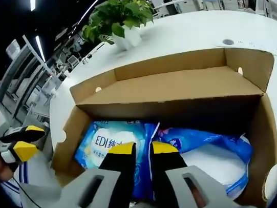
camera to the open box near [167, 84] distance pls
[mm] A rough figure will do.
145 millimetres
What is the depth value of the spot at pixel [66, 45] in mm? A rough figure will do.
4123 millimetres
At what distance from the camera does the spot at pixel [122, 26] appear in mm? A rough figure will do.
374 millimetres
How far from the camera would you say the spot at pixel [127, 130] is in mm? A rough figure will do.
154 millimetres
Distance of the spot at pixel [73, 165] from the lens in mm? A rough figure will do.
172 millimetres
Who's closer to the camera, the spot at pixel [145, 165] or the spot at pixel [212, 16]?
the spot at pixel [145, 165]
